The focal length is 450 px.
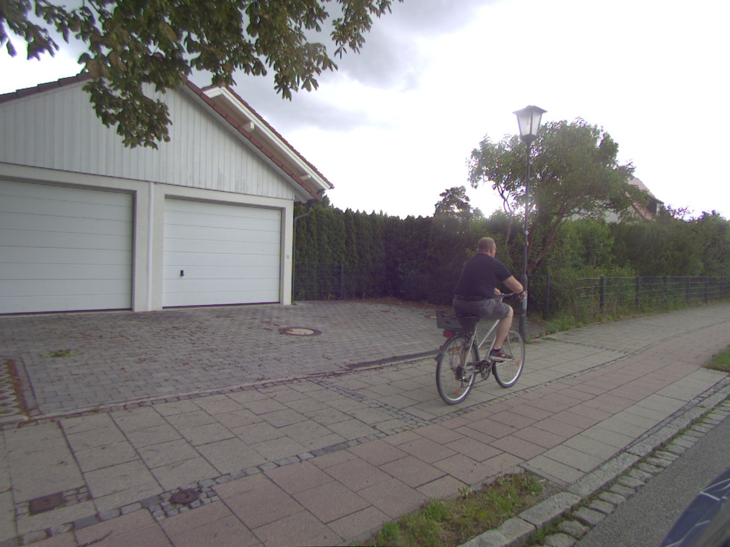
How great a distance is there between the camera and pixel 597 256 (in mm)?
14704

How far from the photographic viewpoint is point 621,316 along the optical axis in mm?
11937

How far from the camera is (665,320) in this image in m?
11.7

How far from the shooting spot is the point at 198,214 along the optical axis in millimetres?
9630

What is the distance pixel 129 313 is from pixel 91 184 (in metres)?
2.40

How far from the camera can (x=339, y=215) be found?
13.9 metres

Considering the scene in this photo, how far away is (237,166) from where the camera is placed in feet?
32.8

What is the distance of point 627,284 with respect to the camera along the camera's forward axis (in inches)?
530

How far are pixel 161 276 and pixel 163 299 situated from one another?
1.72 ft

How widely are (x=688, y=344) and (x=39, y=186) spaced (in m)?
11.9

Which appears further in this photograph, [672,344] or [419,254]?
[419,254]

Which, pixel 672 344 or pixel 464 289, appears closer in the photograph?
pixel 464 289

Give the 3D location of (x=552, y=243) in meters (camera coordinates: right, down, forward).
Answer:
(5.61, -0.87, 13.74)

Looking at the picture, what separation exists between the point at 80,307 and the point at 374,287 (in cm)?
864

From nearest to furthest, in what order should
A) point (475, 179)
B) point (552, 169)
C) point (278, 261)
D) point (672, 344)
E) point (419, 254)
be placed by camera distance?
point (672, 344) < point (552, 169) < point (278, 261) < point (475, 179) < point (419, 254)

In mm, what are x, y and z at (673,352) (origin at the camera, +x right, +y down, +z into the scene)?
(5171, 1279, 7795)

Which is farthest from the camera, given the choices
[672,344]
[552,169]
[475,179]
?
[475,179]

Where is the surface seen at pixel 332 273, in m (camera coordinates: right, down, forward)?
(-0.98, 0.01, 13.74)

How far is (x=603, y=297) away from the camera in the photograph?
12.5m

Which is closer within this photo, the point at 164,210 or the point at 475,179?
the point at 164,210

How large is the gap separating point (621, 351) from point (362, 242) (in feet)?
27.1

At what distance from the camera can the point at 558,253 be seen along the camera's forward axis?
12.3 meters

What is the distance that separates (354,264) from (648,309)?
8.70 metres
